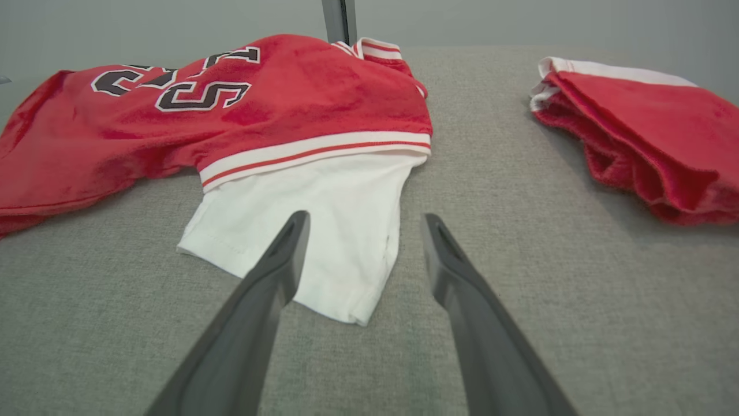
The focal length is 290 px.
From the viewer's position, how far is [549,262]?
0.509ft

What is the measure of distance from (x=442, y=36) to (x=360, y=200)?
21.72 inches

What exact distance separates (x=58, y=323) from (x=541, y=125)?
34.7cm

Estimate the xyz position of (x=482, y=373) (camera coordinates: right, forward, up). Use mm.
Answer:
(25, 61, -37)

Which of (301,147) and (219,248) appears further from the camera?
(301,147)

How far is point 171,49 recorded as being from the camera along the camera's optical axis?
0.642m

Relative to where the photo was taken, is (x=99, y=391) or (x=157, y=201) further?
(x=157, y=201)

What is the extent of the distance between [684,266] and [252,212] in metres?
0.253

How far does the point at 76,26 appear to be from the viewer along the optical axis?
2.025 ft

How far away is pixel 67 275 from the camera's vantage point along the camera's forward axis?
165 millimetres

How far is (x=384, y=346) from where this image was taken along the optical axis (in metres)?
0.135

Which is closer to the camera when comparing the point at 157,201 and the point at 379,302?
the point at 379,302

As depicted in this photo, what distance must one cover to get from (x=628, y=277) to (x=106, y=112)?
0.361 metres

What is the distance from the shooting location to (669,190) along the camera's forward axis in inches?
5.40

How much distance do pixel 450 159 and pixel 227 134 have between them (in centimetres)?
15.6

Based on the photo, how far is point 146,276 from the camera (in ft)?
0.531

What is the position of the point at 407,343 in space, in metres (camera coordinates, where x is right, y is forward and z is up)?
(0.019, 0.135, -0.066)

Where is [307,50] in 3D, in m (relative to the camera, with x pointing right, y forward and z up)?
(-0.048, 0.218, 0.120)

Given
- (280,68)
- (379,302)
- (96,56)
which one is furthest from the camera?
(96,56)

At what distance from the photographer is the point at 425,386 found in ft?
0.410

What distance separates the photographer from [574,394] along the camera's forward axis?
12.0 cm

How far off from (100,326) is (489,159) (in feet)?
0.851

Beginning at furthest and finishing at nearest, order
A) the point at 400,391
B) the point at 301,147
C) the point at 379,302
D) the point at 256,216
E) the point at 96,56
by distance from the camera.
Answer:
the point at 96,56 > the point at 301,147 > the point at 256,216 > the point at 379,302 > the point at 400,391
